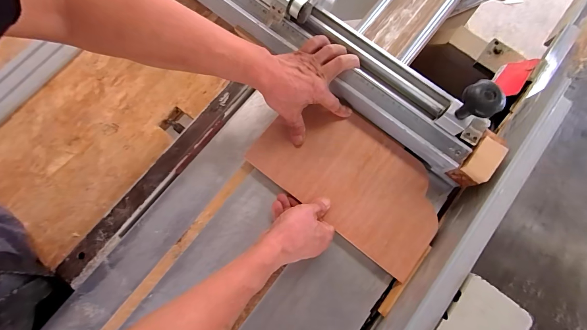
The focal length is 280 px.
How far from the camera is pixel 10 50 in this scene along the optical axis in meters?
0.522

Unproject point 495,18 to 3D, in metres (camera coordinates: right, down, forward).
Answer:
(1.095, -0.794, 1.541)

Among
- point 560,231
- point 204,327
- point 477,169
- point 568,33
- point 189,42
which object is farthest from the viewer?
point 568,33

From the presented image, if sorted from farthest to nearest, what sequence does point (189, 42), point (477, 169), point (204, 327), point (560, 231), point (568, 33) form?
point (568, 33), point (560, 231), point (477, 169), point (189, 42), point (204, 327)

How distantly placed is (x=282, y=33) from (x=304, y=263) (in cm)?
37.9

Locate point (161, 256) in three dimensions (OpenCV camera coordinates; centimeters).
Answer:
(-21.2, 14.6, 45.5)

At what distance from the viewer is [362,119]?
19.20 inches

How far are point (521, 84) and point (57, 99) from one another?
862mm

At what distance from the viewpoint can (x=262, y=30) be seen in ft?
1.576

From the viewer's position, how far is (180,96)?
20.71 inches

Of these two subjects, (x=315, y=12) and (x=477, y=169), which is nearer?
(x=477, y=169)

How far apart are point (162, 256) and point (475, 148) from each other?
0.512 m

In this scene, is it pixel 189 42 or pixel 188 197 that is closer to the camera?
pixel 189 42

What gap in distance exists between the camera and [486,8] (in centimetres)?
154.8

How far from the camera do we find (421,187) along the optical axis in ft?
1.506

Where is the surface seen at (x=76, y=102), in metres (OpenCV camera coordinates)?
(-0.394, -0.113, 0.517)

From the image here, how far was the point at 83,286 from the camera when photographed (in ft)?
1.453

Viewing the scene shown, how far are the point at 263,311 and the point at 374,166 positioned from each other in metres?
0.292

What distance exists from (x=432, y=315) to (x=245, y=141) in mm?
384

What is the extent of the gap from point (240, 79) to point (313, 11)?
201 millimetres

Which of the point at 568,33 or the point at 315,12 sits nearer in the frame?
the point at 315,12

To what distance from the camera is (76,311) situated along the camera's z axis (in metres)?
0.436

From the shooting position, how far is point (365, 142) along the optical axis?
47.7cm
